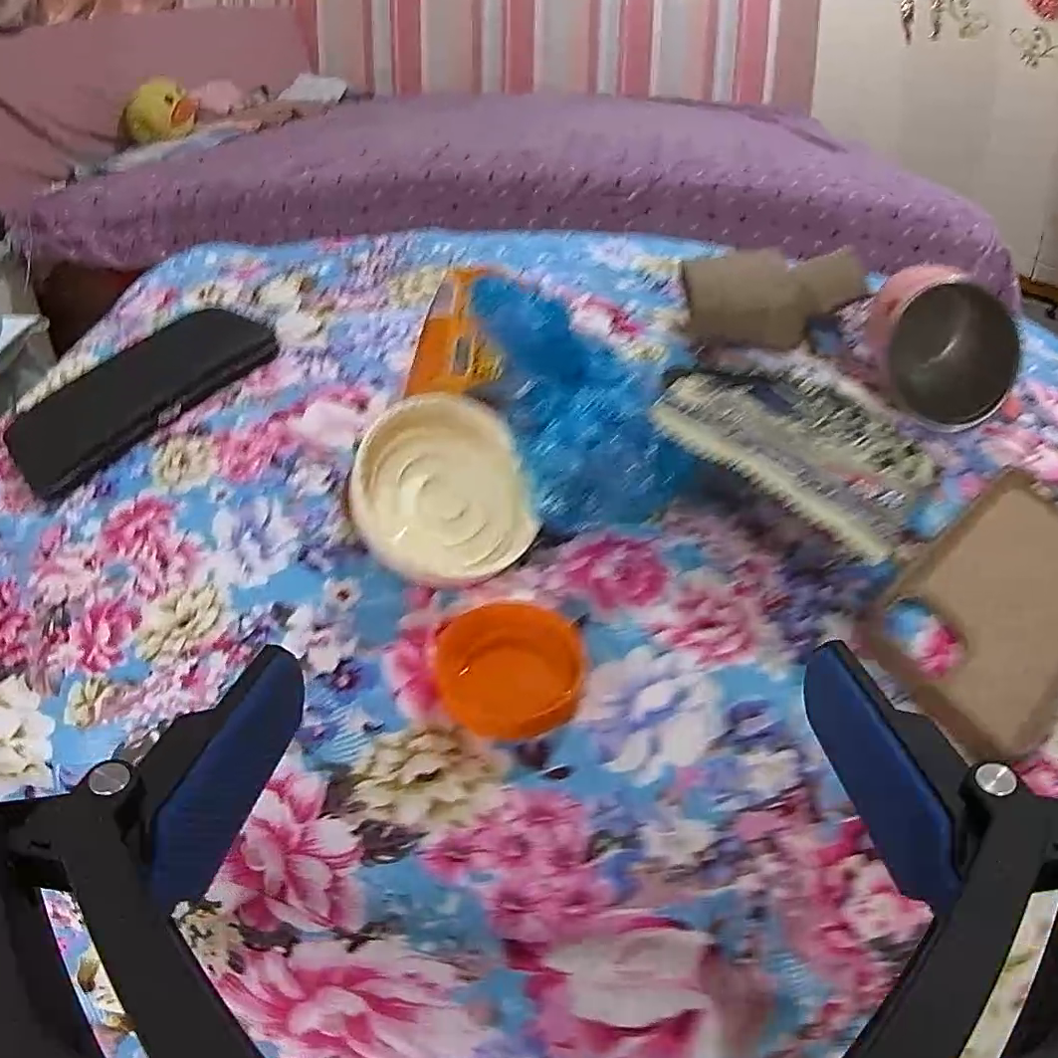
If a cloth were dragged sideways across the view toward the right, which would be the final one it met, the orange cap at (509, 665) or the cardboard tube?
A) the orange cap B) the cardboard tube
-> B
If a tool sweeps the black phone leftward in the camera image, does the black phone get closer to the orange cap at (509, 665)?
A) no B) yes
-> A
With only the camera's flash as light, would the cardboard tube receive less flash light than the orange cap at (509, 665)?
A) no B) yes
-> B
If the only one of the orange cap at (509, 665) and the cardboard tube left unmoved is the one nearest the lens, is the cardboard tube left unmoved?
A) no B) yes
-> A
